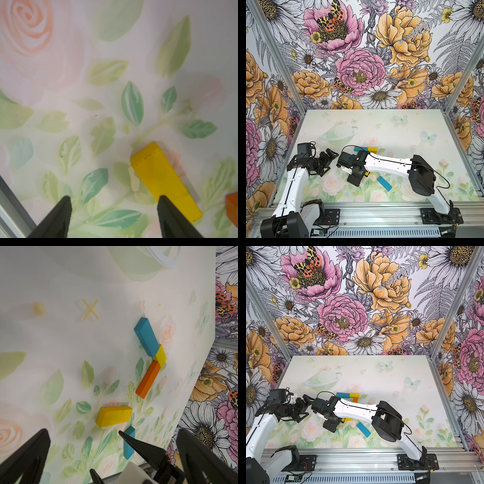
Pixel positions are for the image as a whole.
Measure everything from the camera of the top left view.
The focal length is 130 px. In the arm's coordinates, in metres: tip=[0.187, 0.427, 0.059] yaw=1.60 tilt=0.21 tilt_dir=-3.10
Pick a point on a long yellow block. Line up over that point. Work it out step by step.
Long yellow block: pixel (160, 177)
Spot straight below the gripper: (116, 162)
Gap right in the image ≈ 0.044 m
Gap up in the image ≈ -0.009 m
Image right, in the arm's axes = (cos(yaw), sin(yaw)) = (cos(1.60), sin(1.60)) = (-0.029, 1.000)
Image up, in the arm's axes = (-sin(yaw), cos(yaw)) = (-1.000, -0.029)
Move = gap right × image right + gap up × image up = 0.044 × (-0.029, 1.000) + (-0.009) × (-1.000, -0.029) = (0.008, 0.044) m
Goal = tip + move = (0.187, 0.427) + (0.008, 0.044) = (0.195, 0.471) m
Distance to move = √(0.008² + 0.044²) = 0.045 m
Lined up before the move (within 0.02 m)? 0.045 ≥ 0.02, so no
